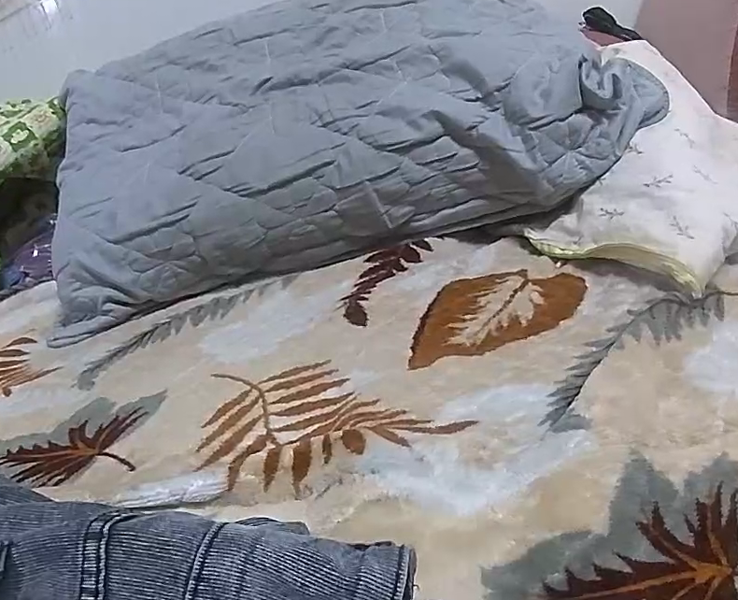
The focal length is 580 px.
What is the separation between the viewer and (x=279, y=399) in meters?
0.362

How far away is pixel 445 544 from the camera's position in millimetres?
224

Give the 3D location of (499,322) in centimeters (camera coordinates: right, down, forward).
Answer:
(9.4, 1.3, 40.8)

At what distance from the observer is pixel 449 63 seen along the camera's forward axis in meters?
0.520

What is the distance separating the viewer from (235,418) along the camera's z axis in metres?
0.348

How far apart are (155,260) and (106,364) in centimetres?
12.1

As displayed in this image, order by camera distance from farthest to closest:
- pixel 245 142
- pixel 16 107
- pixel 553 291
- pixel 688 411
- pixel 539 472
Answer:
1. pixel 16 107
2. pixel 245 142
3. pixel 553 291
4. pixel 688 411
5. pixel 539 472

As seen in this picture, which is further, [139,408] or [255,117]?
[255,117]

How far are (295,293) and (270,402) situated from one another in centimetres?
16.0

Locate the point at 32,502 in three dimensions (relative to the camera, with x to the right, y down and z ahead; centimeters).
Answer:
(-16.2, 9.2, 22.9)

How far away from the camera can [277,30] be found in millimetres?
618

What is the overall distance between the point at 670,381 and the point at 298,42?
50.6 centimetres

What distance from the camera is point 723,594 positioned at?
175 millimetres

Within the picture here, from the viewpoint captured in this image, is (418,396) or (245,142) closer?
(418,396)

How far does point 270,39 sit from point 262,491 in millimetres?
531

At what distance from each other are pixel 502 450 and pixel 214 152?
394mm

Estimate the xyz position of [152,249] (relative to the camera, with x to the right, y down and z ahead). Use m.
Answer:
(-0.204, -0.056, 0.527)

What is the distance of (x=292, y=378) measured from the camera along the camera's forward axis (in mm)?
385

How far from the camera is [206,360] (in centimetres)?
42.8

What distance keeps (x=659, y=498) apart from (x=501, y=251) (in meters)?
0.320

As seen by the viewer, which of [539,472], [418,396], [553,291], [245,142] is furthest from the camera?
[245,142]

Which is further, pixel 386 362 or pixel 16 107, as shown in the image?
pixel 16 107

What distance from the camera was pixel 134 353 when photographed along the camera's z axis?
1.552 ft
